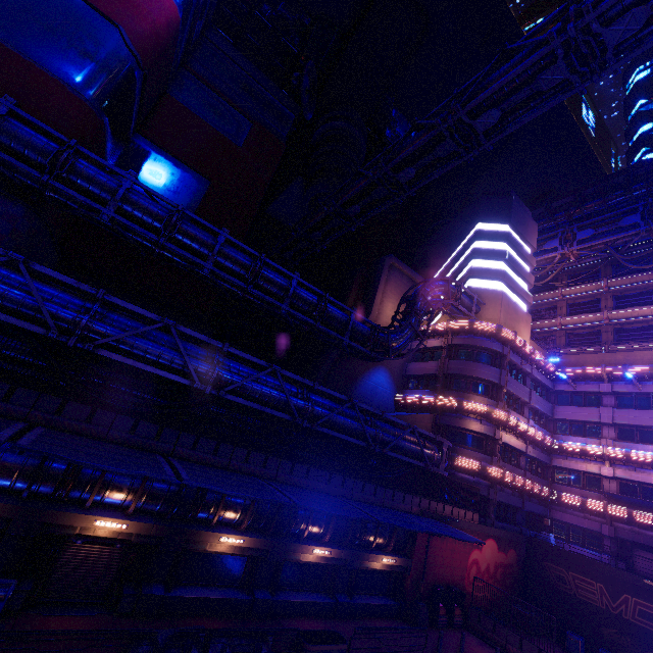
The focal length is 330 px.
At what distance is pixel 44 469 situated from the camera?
11703mm

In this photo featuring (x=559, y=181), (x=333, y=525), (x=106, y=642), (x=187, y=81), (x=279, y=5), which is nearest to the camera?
(x=106, y=642)

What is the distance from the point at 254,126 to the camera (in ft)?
106

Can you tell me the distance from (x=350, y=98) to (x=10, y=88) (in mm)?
47088

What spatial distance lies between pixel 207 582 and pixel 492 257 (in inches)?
1427

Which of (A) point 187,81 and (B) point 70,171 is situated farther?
(A) point 187,81

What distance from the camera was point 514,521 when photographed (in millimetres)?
28516

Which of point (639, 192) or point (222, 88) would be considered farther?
point (639, 192)

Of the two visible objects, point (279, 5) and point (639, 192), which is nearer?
point (639, 192)

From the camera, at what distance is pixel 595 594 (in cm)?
2333

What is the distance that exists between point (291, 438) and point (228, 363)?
525cm

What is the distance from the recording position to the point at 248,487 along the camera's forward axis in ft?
39.3

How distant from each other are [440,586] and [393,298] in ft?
81.7

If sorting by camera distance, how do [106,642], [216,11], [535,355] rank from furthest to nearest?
[216,11], [535,355], [106,642]

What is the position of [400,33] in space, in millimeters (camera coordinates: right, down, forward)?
(11229, -44529, 49562)

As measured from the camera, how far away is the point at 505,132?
15.6m

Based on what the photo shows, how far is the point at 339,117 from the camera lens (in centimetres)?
4294

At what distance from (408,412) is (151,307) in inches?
981

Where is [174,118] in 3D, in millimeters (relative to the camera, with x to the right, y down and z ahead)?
(-12950, -17747, 27906)

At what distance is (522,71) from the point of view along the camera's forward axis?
13727 millimetres

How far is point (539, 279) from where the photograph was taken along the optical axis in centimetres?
5038

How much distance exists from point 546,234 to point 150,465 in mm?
52965

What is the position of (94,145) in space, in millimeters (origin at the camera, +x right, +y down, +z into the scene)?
(-13474, -10513, 18953)
